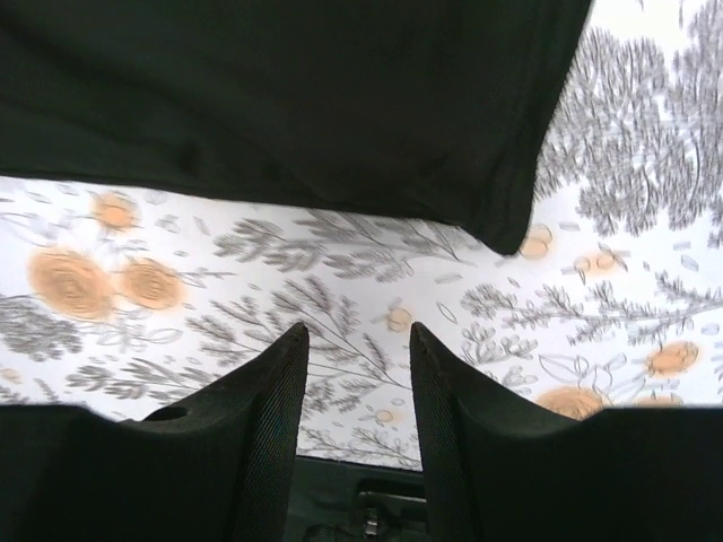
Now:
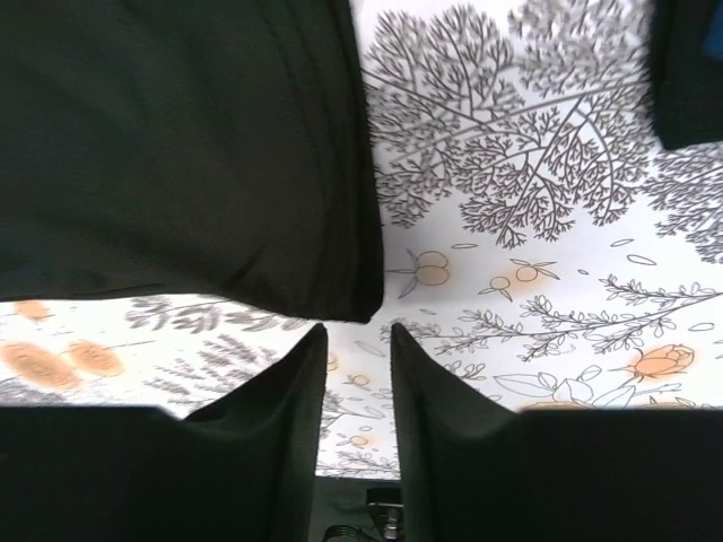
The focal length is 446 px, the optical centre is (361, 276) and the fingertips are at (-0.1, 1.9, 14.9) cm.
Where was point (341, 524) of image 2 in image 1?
[319, 523]
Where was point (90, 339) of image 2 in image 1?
[160, 260]
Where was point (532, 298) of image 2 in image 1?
[600, 283]
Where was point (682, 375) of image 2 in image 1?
[683, 374]
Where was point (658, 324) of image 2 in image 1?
[681, 323]
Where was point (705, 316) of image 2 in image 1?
[716, 321]
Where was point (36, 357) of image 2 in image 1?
[79, 273]
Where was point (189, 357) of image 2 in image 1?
[259, 297]
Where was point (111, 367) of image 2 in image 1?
[162, 298]
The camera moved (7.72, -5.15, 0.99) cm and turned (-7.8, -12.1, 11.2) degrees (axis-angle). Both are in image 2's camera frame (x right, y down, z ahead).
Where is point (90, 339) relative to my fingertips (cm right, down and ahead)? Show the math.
In image 1: (160, 260)
Lens distortion: small
With the camera's turn undone = (160, 260) rotated by (7.8, 12.1, -11.2) degrees = (258, 230)
Disparity in x = 258 - 90 = 168 px
Pixels from centre = 258 - 361 = -103 px
Depth = (focal length * move right - pixels from centre * move ahead) / disparity = (446 * 7.72 - (-103) * 0.99) / 168 = (3443.12 - (-101.97)) / 168 = 3545.09 / 168 = 21.1 cm
Right of the camera: about -13.0 cm
Down from the camera: about 3.0 cm
From the fingertips = (right, down, depth) - fingertips = (-13.0, 3.0, 21.1) - (-0.1, 1.9, 14.9) = (-12.9, 1.1, 6.2) cm
If I closed now, would that point be between the fingertips? no
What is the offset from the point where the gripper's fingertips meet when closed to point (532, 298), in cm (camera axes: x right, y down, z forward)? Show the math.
In image 1: (600, 283)
Lens distortion: small
With the camera's turn undone = (600, 283) rotated by (7.8, 12.1, -11.2) degrees = (733, 153)
Disparity in x = 733 - 532 = 201 px
Pixels from centre = 733 - 361 = 372 px
Depth = (focal length * move right - pixels from centre * move ahead) / disparity = (446 * 7.72 - 372 * 0.99) / 201 = (3443.12 - 368.28) / 201 = 3074.84 / 201 = 15.3 cm
Right of the camera = (x - centre x) * depth / focal length = (532 - 361) * 15.3 / 446 = 5.9 cm
Down from the camera = (y - centre y) * depth / focal length = (298 - 276) * 15.3 / 446 = 0.8 cm
From the fingertips = (right, down, depth) - fingertips = (5.9, 0.8, 15.3) - (-0.1, 1.9, 14.9) = (6.0, -1.1, 0.4) cm
If I closed now, would that point be between the fingertips? no
